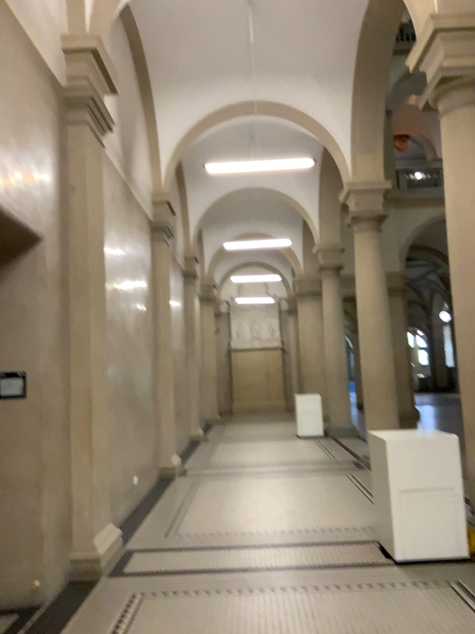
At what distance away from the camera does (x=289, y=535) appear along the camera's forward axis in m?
4.79

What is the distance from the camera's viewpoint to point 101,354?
4875 millimetres

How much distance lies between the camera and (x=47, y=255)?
418 centimetres

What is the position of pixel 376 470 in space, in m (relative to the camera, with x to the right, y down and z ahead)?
(1.17, 1.32, 4.51)

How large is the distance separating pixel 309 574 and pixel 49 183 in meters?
3.70

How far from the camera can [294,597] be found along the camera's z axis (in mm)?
3693

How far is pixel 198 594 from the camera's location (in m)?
3.81

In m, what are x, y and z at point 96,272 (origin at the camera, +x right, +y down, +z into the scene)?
(-1.30, -0.39, 4.87)

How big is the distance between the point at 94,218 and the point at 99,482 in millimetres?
2415

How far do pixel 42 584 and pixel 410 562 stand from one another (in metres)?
2.83

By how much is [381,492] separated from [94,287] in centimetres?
308

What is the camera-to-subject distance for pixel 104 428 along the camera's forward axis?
4.87 meters

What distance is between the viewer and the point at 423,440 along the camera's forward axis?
4434mm

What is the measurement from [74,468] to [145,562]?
0.98 m

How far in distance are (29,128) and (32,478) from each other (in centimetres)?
260

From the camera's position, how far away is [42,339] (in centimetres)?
409

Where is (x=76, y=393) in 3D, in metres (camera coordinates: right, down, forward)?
(-1.39, 0.67, 4.54)

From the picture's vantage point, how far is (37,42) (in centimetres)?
410
